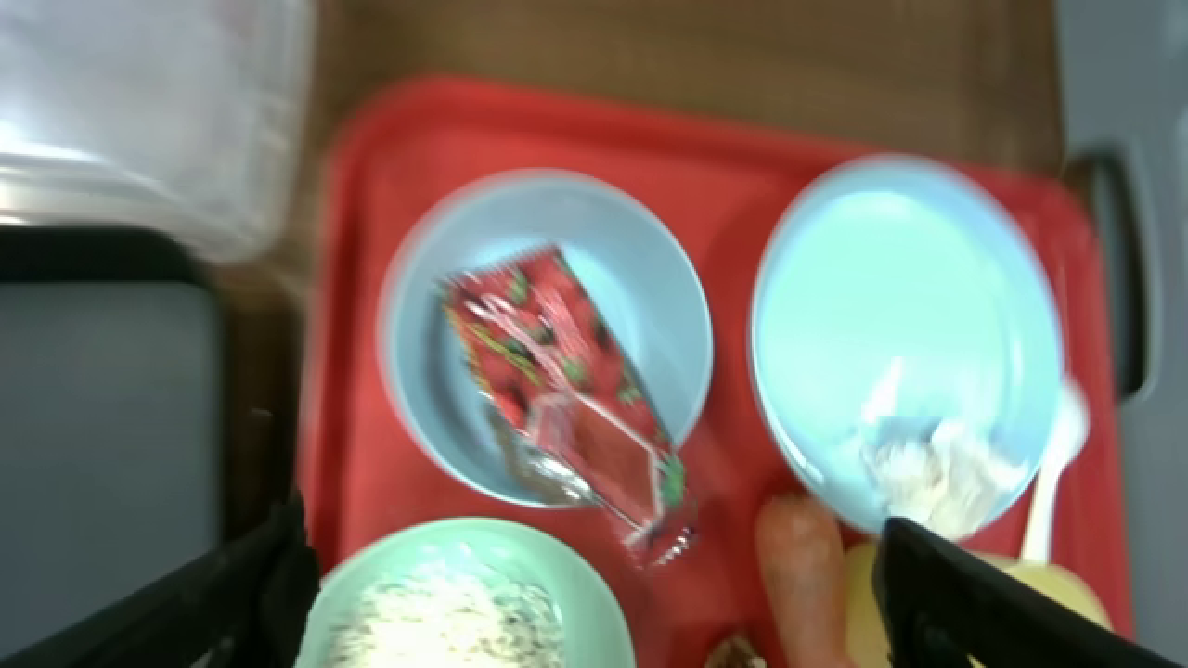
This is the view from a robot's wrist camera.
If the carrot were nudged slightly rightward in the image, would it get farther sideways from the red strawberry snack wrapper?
yes
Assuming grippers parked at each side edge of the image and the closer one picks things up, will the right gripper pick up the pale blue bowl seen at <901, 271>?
yes
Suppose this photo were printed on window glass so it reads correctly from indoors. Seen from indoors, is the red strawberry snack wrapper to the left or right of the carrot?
left
